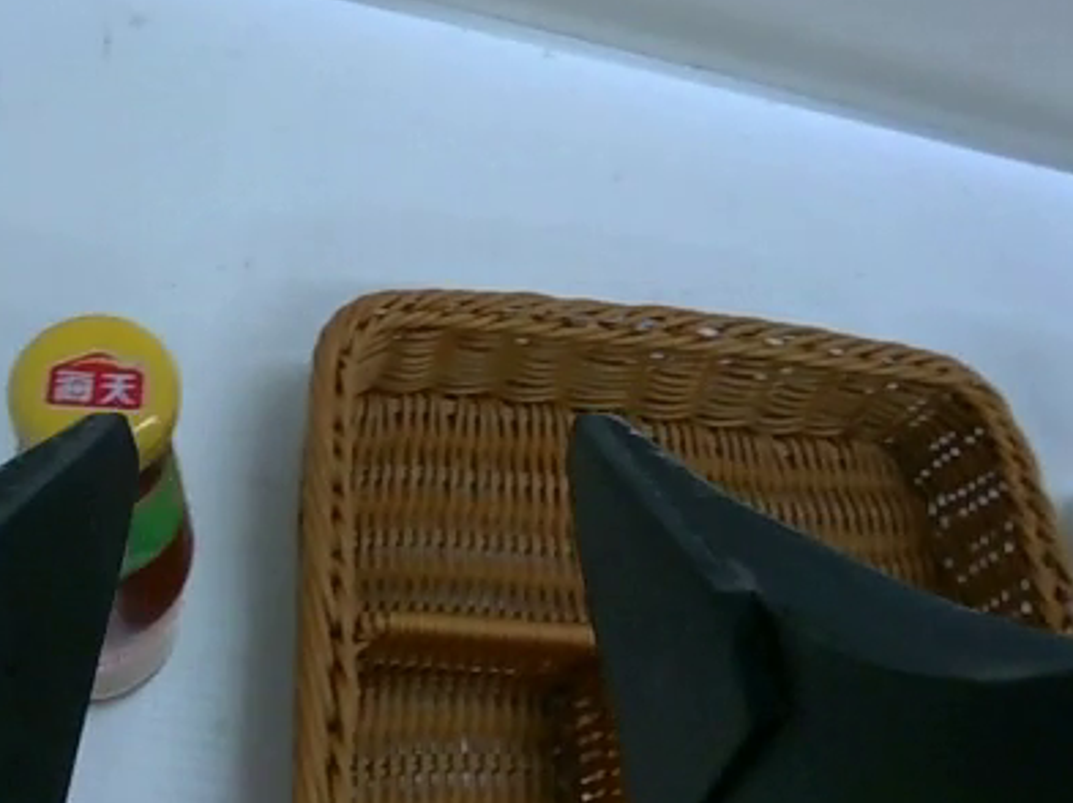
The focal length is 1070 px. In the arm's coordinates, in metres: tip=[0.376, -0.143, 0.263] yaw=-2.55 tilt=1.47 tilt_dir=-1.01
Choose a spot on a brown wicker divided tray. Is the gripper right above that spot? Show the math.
Brown wicker divided tray: pixel (460, 798)
Going straight down, the gripper lands at: (171, 775)
Gap right in the picture ≈ 0.096 m
Gap up in the picture ≈ -0.004 m
Picture right, in the arm's axes = (cos(yaw), sin(yaw)) = (cos(-2.55), sin(-2.55)) = (-0.830, -0.558)
Picture up, in the arm's axes = (-sin(yaw), cos(yaw)) = (0.558, -0.830)
Move = gap right · picture right + gap up · picture up = 0.096 · (-0.830, -0.558) + (-0.004) · (0.558, -0.830) = (-0.082, -0.050) m
Goal = tip + move = (0.376, -0.143) + (-0.082, -0.050) = (0.294, -0.193) m
Distance to move = √((-0.082)² + (-0.050)²) = 0.096 m
Lined up (within 0.02 m)? 0.096 ≥ 0.02, so no
